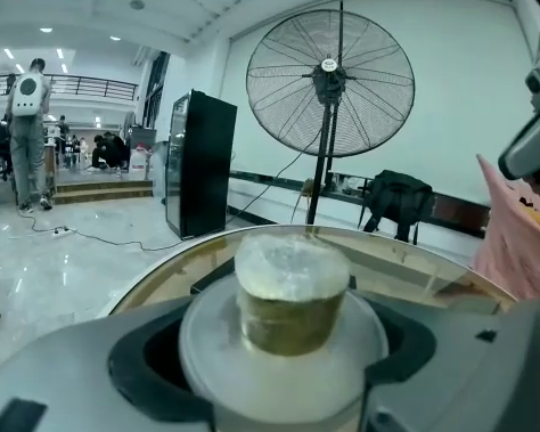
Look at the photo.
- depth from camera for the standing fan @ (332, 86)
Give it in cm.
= 65.5
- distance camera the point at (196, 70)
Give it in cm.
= 234.5
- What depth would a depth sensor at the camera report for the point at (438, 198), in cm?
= 97.7
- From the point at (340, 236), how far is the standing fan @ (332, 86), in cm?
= 70.8
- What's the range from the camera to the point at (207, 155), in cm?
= 123.7
